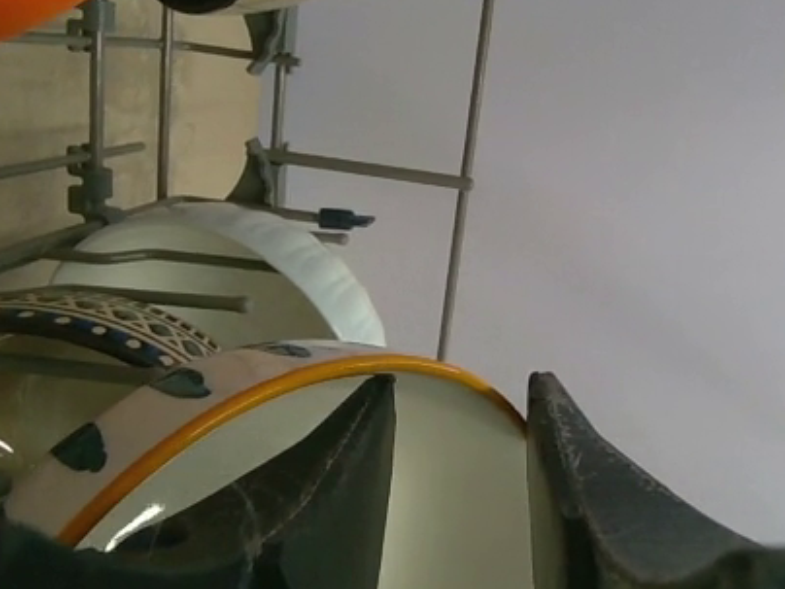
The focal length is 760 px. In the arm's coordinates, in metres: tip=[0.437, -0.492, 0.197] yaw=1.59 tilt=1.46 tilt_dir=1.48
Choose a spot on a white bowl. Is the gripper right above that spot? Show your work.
White bowl: pixel (311, 298)
Going straight down, the gripper lands at: (51, 345)
Gap right in the picture ≈ 0.046 m
Gap up in the picture ≈ -0.047 m (measured parallel to the ground, though from here the point appears above the landing spot)
Picture right, in the arm's axes = (cos(yaw), sin(yaw)) = (cos(1.59), sin(1.59)) = (-0.019, 1.000)
Picture up, in the arm's axes = (-sin(yaw), cos(yaw)) = (-1.000, -0.019)
Move = gap right × picture right + gap up × picture up = 0.046 × (-0.019, 1.000) + (-0.047) × (-1.000, -0.019) = (0.046, 0.047) m
Goal = tip + move = (0.437, -0.492) + (0.046, 0.047) = (0.483, -0.445) m
Length of the move = √(0.046² + 0.047²) = 0.066 m
Lined up (within 0.02 m)? 0.066 ≥ 0.02, so no
